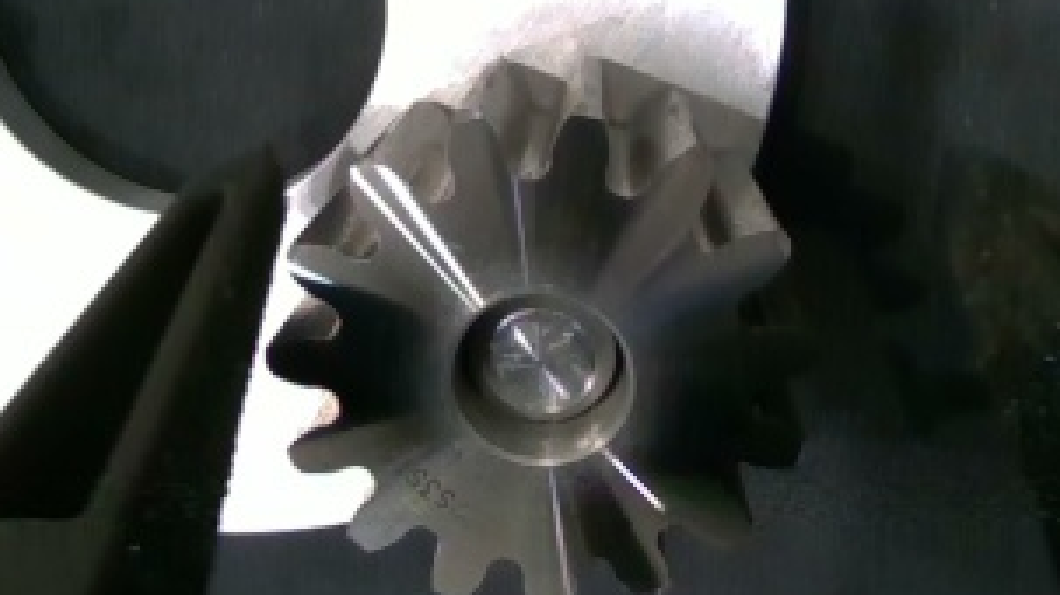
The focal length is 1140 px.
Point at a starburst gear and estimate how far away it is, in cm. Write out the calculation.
Pixel: (536, 257)
Opposite edges: (274, 339), (785, 339)
Apparent size = 785 - 274 = 511 px
Real size ≈ 4.9 cm
Distance from the camera = focal length * real size / apparent size = 1140 * 4.9 / 511 = 10.9 cm
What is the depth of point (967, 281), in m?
0.12
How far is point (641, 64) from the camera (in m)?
0.13
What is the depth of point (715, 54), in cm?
12.7
